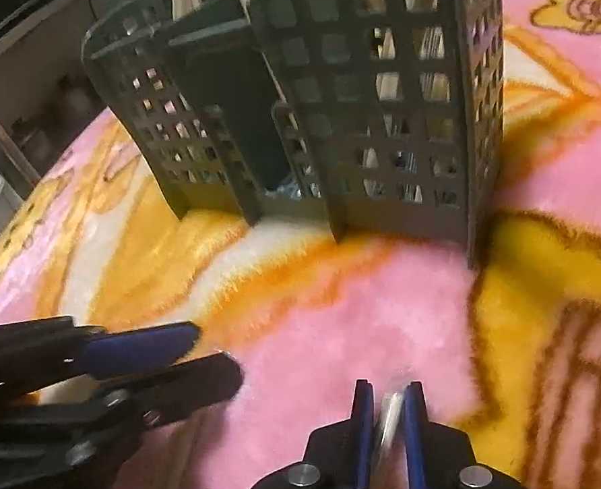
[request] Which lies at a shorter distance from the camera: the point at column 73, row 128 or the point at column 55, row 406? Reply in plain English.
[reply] When the point at column 73, row 128 and the point at column 55, row 406 are compared by distance to the camera, the closer is the point at column 55, row 406.
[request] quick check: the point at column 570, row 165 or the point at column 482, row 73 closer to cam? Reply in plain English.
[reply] In this photo, of the point at column 570, row 165 and the point at column 482, row 73, the one closer to the camera is the point at column 482, row 73.
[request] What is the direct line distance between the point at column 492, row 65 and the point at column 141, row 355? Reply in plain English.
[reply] The real-world distance between the point at column 492, row 65 and the point at column 141, row 355 is approximately 7.0 in.
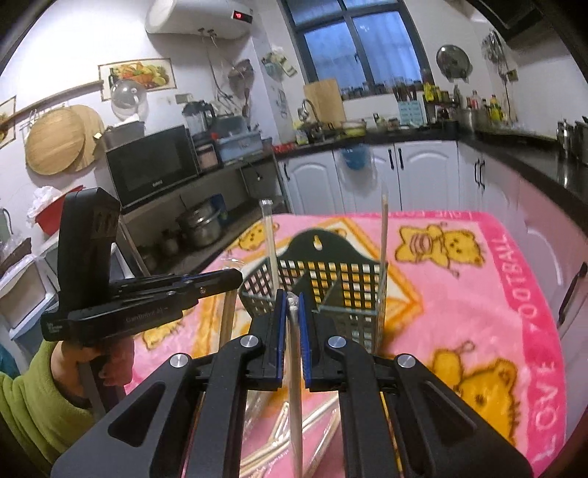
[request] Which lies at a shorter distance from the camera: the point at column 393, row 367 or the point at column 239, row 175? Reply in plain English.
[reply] When the point at column 393, row 367 and the point at column 239, row 175 are compared by distance to the camera, the closer is the point at column 393, row 367.
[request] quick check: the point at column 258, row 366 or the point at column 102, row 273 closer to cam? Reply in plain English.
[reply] In this photo, of the point at column 258, row 366 and the point at column 102, row 273, the one closer to the camera is the point at column 258, row 366.
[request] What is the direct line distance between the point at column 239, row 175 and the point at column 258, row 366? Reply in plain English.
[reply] The real-world distance between the point at column 239, row 175 and the point at column 258, row 366 is approximately 73.2 in.
